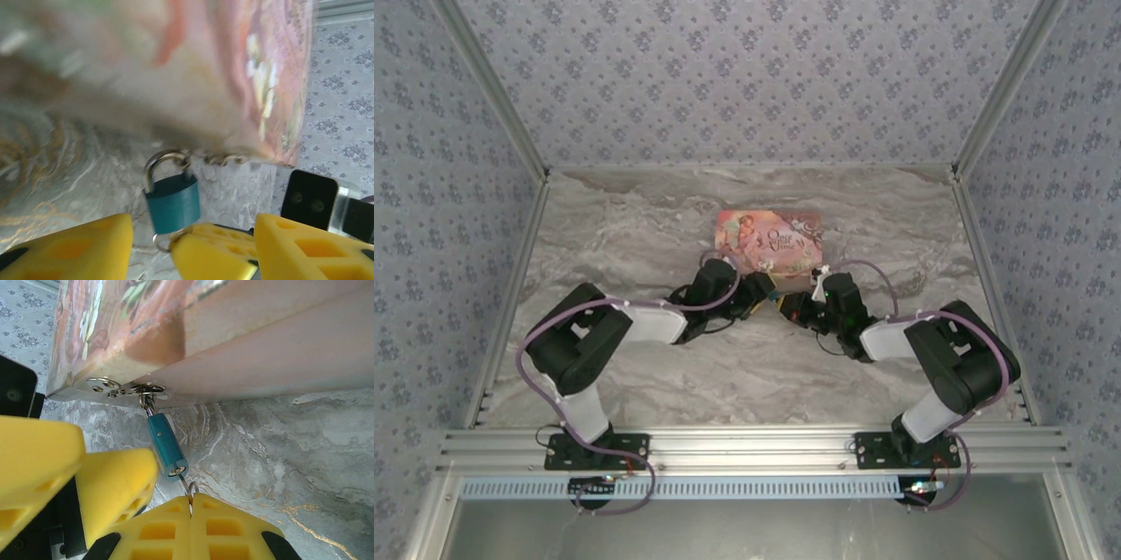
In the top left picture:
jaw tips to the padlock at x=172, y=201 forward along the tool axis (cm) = 1.4
